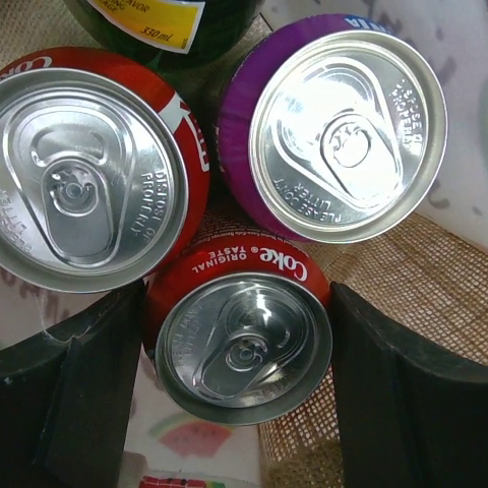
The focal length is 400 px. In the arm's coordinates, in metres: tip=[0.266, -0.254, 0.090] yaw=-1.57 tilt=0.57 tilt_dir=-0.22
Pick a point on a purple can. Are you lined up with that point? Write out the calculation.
Purple can: pixel (346, 133)
Where the gripper would land: (232, 291)
Gap right in the image ≈ 0.024 m
Gap up in the image ≈ 0.059 m
Image right, in the arm's axes = (cos(yaw), sin(yaw)) = (cos(-1.57), sin(-1.57)) = (0.001, -1.000)
Image up, in the arm's axes = (-sin(yaw), cos(yaw)) = (1.000, 0.001)
Move = gap right * image right + gap up * image up = 0.024 * (0.001, -1.000) + 0.059 * (1.000, 0.001) = (0.059, -0.024) m
Goal = tip + move = (0.266, -0.254) + (0.059, -0.024) = (0.325, -0.278) m
Distance to move = sqrt(0.059^2 + (-0.024)^2) = 0.064 m
Lined up (within 0.02 m)? 0.064 >= 0.02, so no
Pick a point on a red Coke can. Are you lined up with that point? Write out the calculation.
Red Coke can: pixel (244, 341)
Where the gripper would land: (232, 291)
Gap right in the image ≈ -0.001 m
Gap up in the image ≈ 0.001 m
Image right, in the arm's axes = (cos(yaw), sin(yaw)) = (cos(-1.57), sin(-1.57)) = (0.001, -1.000)
Image up, in the arm's axes = (-sin(yaw), cos(yaw)) = (1.000, 0.001)
Move = gap right * image right + gap up * image up = -0.001 * (0.001, -1.000) + 0.001 * (1.000, 0.001) = (0.001, 0.001) m
Goal = tip + move = (0.266, -0.254) + (0.001, 0.001) = (0.267, -0.253) m
Distance to move = sqrt(0.001^2 + 0.001^2) = 0.001 m
Lined up (within 0.02 m)? 0.001 < 0.02, so yes
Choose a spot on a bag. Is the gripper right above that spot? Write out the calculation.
Bag: pixel (442, 286)
Where the gripper would land: (232, 291)
Gap right in the image ≈ 0.078 m
Gap up in the image ≈ 0.003 m
Image right, in the arm's axes = (cos(yaw), sin(yaw)) = (cos(-1.57), sin(-1.57)) = (0.001, -1.000)
Image up, in the arm's axes = (-sin(yaw), cos(yaw)) = (1.000, 0.001)
Move = gap right * image right + gap up * image up = 0.078 * (0.001, -1.000) + 0.003 * (1.000, 0.001) = (0.003, -0.078) m
Goal = tip + move = (0.266, -0.254) + (0.003, -0.078) = (0.269, -0.332) m
Distance to move = sqrt(0.003^2 + (-0.078)^2) = 0.078 m
Lined up (within 0.02 m)? 0.078 >= 0.02, so no
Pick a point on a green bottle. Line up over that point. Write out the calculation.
Green bottle: pixel (159, 24)
Where the gripper would land: (232, 291)
Gap right in the image ≈ -0.022 m
Gap up in the image ≈ 0.083 m
Image right, in the arm's axes = (cos(yaw), sin(yaw)) = (cos(-1.57), sin(-1.57)) = (0.001, -1.000)
Image up, in the arm's axes = (-sin(yaw), cos(yaw)) = (1.000, 0.001)
Move = gap right * image right + gap up * image up = -0.022 * (0.001, -1.000) + 0.083 * (1.000, 0.001) = (0.083, 0.022) m
Goal = tip + move = (0.266, -0.254) + (0.083, 0.022) = (0.349, -0.232) m
Distance to move = sqrt(0.083^2 + 0.022^2) = 0.086 m
Lined up to begin with (within 0.02 m)? 0.086 >= 0.02, so no
